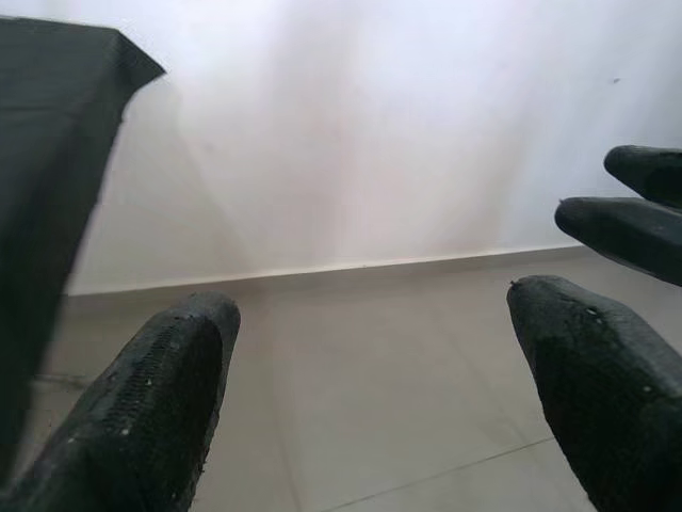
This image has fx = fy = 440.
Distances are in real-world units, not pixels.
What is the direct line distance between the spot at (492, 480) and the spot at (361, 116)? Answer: The actual distance between the spot at (492, 480) and the spot at (361, 116) is close to 82.3 cm.
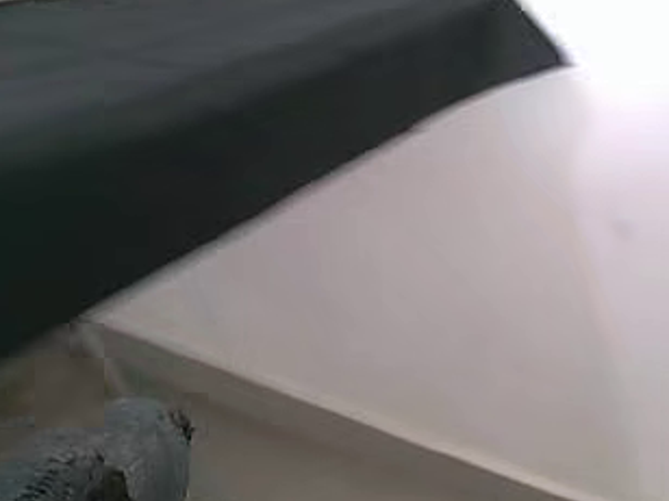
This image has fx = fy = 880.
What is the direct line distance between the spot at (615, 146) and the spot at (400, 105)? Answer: The actual distance between the spot at (615, 146) and the spot at (400, 105) is close to 26.3 cm.
